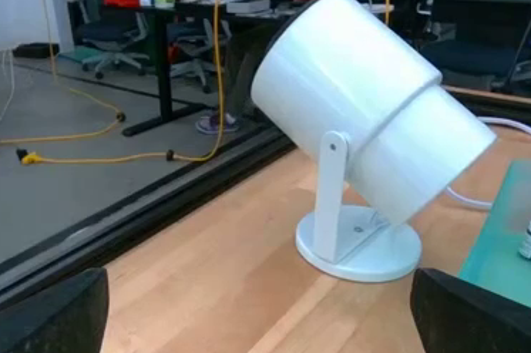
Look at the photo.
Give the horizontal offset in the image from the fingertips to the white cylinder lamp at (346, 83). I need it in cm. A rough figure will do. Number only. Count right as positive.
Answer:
+7
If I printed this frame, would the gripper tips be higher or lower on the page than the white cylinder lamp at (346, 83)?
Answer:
lower
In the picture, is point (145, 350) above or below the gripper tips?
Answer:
below
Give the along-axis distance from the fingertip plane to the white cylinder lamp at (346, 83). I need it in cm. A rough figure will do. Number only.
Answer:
22
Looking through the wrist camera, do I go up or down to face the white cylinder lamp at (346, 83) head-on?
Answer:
up
